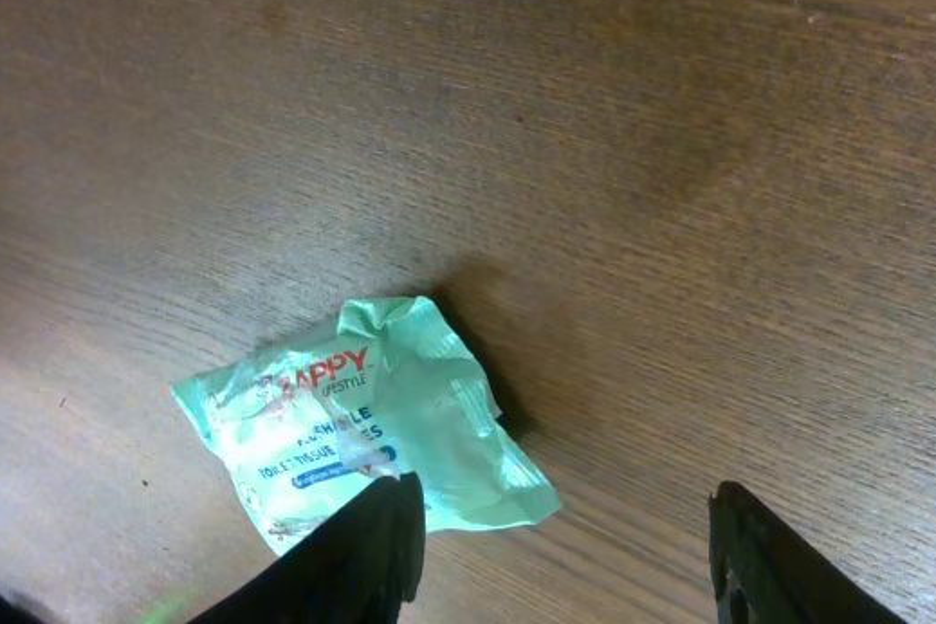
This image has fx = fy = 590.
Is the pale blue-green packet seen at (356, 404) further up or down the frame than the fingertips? up
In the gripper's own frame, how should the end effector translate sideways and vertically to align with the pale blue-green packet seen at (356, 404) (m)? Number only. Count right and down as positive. [-0.054, 0.022]
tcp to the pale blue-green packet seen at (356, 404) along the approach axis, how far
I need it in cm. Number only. 6.1
